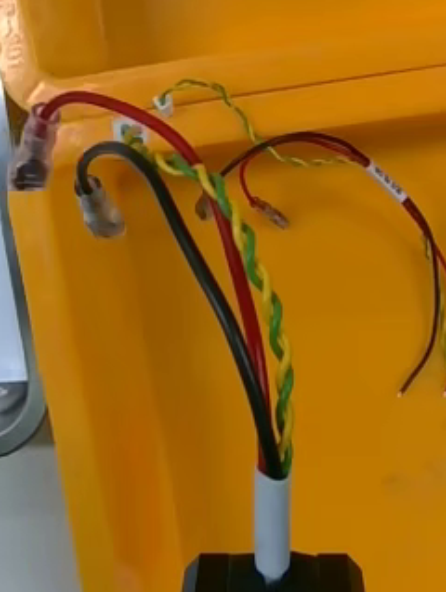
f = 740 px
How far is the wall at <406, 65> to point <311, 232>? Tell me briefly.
Somewhere around 0.099 m.

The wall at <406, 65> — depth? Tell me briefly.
Close to 0.237 m.

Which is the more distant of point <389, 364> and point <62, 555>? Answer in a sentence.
Point <62, 555> is the more distant one.

